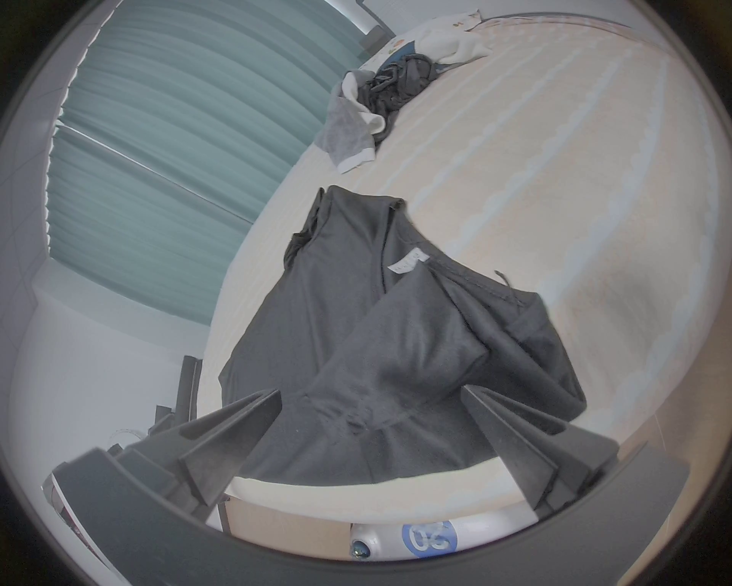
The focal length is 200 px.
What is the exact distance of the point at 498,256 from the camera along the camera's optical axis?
12.1cm

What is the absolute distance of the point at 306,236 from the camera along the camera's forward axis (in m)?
0.337

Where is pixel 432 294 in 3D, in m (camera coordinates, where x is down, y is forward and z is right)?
(0.001, 0.134, 0.046)

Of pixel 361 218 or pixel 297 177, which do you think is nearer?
pixel 361 218

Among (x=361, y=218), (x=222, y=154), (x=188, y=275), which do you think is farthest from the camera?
(x=188, y=275)

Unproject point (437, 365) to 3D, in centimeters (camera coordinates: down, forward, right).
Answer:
(4.5, 11.5, 4.5)

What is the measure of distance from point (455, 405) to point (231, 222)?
1916 millimetres

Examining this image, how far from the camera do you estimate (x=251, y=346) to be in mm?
364

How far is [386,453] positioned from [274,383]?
0.204m

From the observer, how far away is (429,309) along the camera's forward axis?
0.131 meters

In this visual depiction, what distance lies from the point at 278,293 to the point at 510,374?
0.362 metres

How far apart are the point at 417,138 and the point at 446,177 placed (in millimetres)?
126

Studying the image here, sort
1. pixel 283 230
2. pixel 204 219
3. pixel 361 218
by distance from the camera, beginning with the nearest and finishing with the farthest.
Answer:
pixel 361 218 → pixel 283 230 → pixel 204 219

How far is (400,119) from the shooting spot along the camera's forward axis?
30.7 centimetres

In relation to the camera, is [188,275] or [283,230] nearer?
[283,230]

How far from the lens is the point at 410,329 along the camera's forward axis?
0.132 metres

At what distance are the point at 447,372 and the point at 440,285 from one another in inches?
2.35

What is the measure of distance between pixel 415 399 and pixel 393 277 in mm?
101

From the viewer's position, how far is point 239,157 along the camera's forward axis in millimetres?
1133

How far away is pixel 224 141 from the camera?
1005 millimetres

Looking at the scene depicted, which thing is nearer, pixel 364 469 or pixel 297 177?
pixel 364 469

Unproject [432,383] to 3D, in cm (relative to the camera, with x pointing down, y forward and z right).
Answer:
(5.7, 11.4, 4.2)

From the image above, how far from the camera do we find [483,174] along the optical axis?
14.9 centimetres
